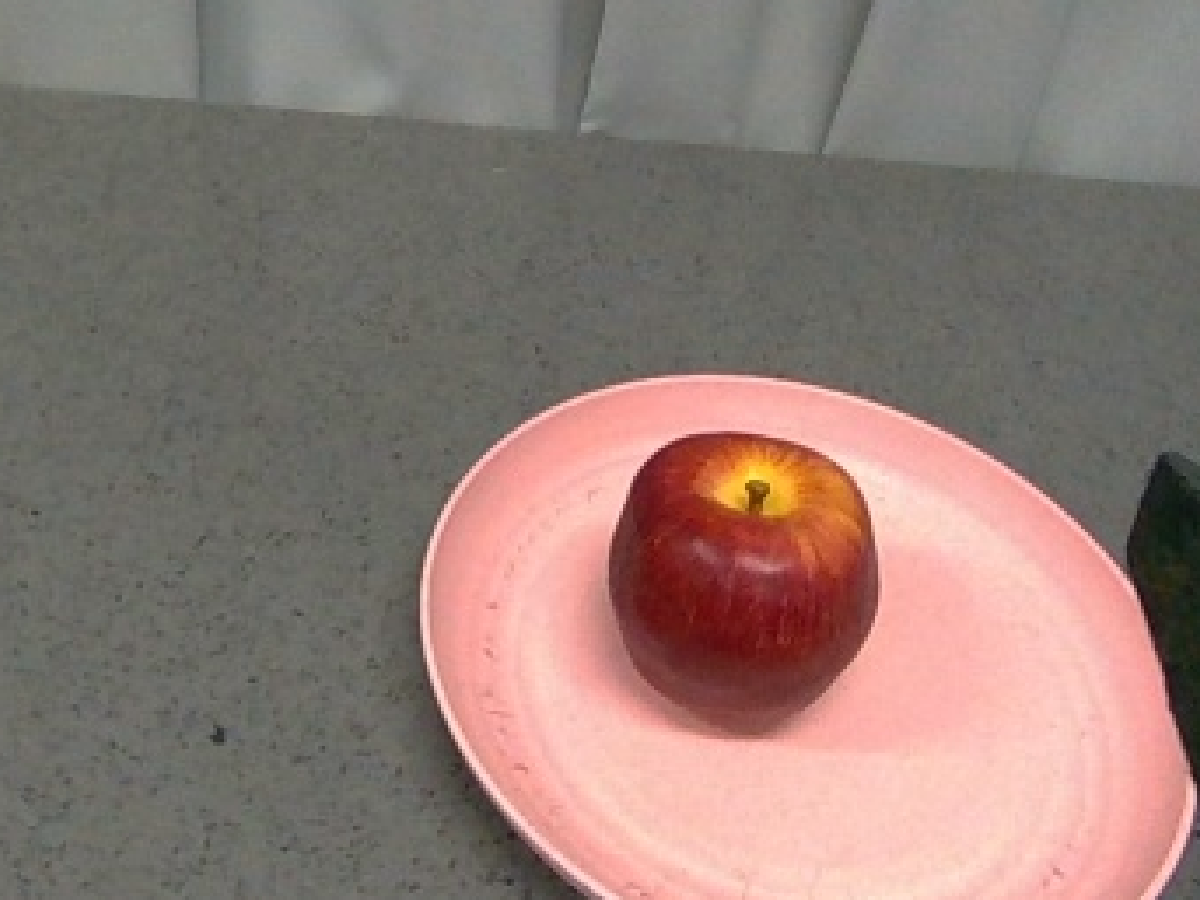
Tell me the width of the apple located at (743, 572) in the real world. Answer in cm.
7.3 cm
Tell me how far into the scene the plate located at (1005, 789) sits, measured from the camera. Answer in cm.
40.1 cm
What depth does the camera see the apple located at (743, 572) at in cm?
37.6 cm
